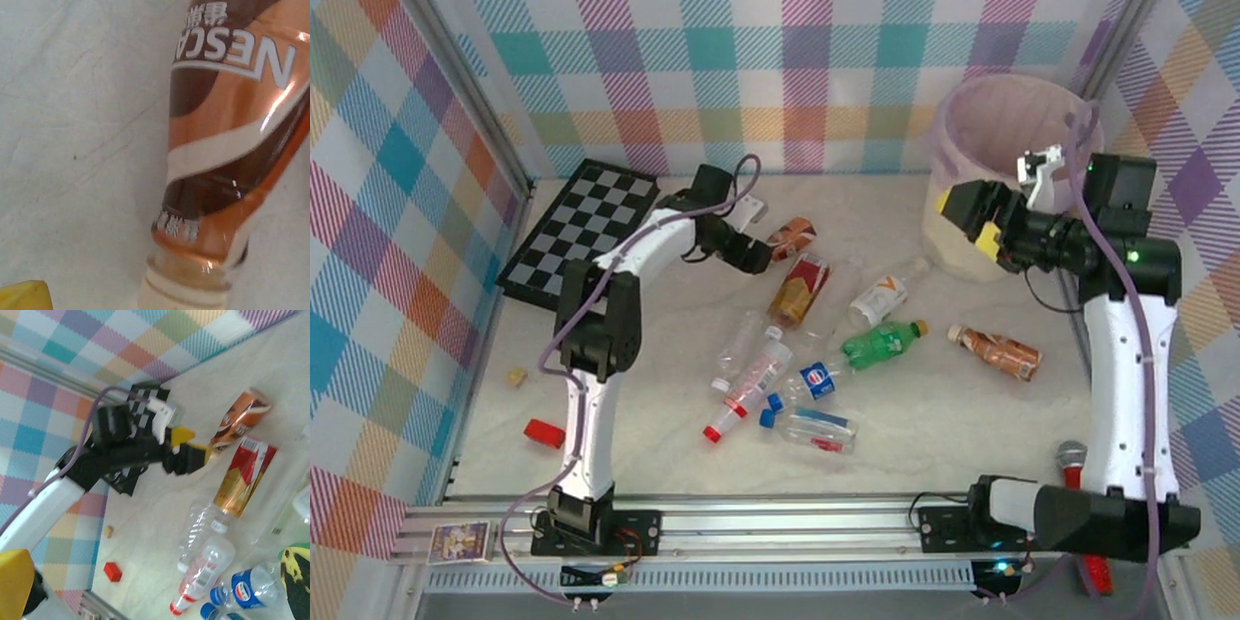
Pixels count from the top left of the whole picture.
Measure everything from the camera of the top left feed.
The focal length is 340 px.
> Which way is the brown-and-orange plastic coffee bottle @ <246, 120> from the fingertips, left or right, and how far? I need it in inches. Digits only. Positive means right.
+0.7
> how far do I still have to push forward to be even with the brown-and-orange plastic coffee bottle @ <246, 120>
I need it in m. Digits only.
0.030
